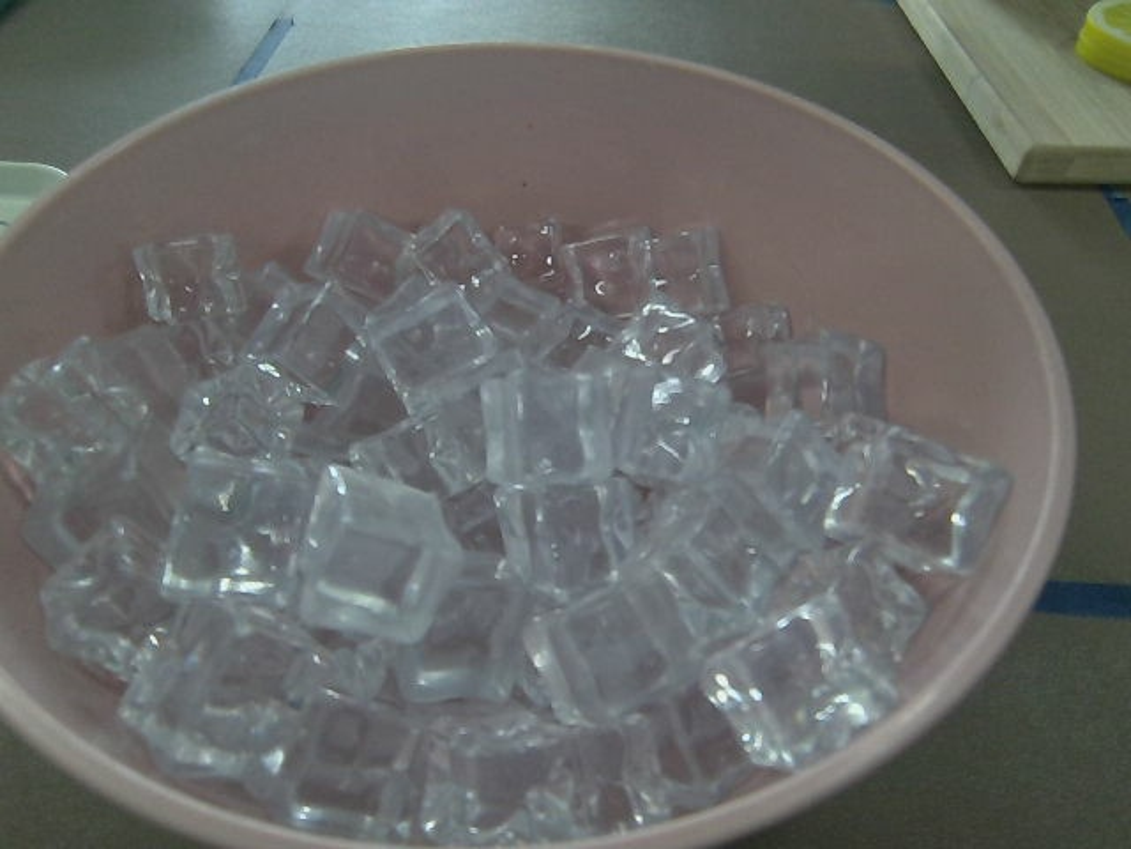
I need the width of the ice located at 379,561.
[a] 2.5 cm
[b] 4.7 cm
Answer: a
